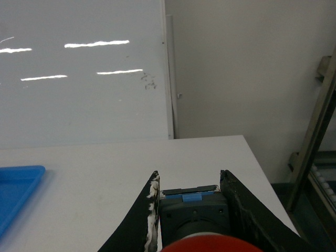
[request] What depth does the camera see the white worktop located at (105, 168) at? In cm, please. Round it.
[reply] 64
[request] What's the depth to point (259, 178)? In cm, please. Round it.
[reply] 58
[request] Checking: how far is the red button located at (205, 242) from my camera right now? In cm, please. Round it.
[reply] 6
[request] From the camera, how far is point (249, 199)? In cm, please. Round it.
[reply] 8
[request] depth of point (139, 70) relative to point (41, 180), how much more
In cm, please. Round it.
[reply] 10
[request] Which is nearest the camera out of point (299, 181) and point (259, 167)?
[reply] point (259, 167)
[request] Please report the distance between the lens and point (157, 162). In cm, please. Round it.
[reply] 65
